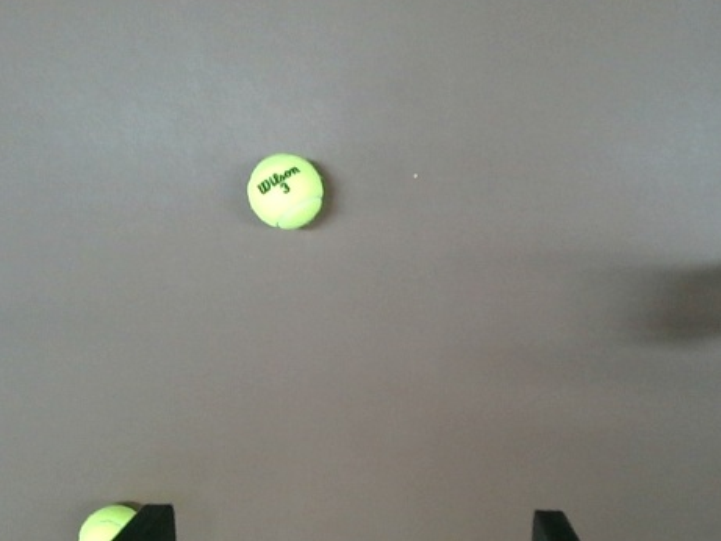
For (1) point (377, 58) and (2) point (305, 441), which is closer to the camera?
(1) point (377, 58)

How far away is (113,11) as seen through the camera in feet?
1.988

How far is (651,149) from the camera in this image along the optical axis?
1.898 ft

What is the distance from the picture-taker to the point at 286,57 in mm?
597

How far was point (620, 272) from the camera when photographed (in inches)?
23.48

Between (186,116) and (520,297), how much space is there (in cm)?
37.6

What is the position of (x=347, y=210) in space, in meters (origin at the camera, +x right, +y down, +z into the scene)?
(-0.012, -0.059, 0.612)

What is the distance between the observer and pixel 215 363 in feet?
2.118

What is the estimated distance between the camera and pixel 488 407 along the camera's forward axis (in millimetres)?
626

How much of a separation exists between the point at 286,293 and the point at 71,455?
1.020ft

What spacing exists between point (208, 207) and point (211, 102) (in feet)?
0.331

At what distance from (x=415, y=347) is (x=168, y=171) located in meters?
0.306

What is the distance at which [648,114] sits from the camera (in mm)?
574

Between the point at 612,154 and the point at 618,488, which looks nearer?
the point at 612,154

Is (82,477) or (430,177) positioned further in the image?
(82,477)

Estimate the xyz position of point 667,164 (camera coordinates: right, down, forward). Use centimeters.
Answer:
(29.8, -10.2, 57.9)

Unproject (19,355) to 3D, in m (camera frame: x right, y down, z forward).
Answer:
(-0.366, 0.093, 0.664)

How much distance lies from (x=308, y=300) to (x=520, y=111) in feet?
0.916

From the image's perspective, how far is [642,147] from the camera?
57.9 centimetres

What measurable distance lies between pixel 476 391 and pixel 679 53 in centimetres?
38.0

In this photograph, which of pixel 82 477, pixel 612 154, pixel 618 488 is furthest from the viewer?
pixel 82 477

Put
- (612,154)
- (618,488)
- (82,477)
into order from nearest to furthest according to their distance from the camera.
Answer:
(612,154) → (618,488) → (82,477)

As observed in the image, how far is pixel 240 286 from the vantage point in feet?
2.073
